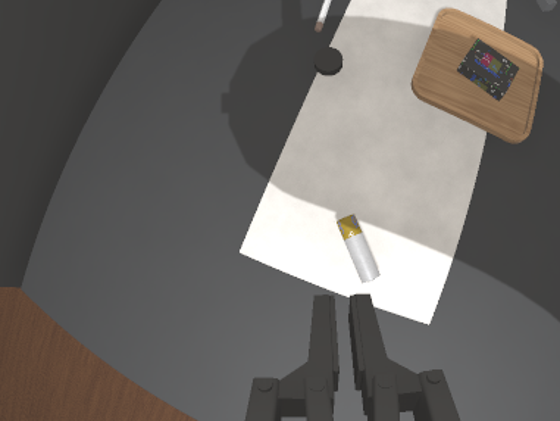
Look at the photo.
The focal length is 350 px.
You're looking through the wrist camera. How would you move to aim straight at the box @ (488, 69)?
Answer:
Right 8.1 inches, up 1.9 inches.
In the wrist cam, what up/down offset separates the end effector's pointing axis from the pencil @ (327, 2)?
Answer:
Up 4.6 inches.
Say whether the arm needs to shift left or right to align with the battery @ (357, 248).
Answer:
Right.
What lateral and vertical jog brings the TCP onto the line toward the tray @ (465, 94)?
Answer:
Right 7.0 inches, up 0.5 inches.
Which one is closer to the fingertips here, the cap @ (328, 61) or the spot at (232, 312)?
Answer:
The spot at (232, 312).
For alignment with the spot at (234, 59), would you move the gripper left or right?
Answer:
Left.
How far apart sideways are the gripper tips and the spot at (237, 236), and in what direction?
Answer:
Left 3.7 inches.
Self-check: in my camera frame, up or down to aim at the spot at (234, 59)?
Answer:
Up.
